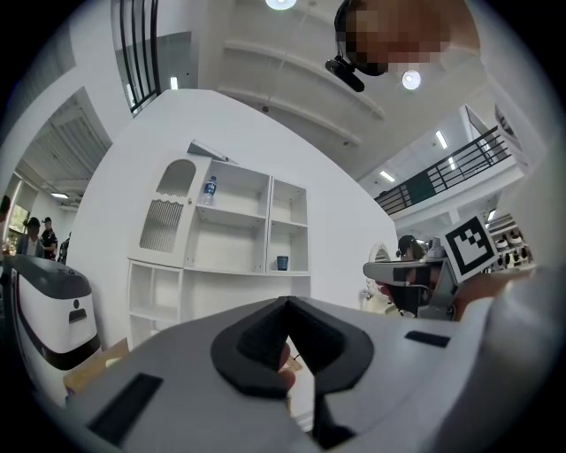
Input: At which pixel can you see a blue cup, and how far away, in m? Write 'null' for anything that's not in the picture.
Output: [280, 263], 0.8 m
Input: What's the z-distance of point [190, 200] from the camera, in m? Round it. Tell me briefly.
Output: Roughly 0.6 m.
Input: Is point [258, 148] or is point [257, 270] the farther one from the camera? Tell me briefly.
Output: Point [258, 148], I'd say.
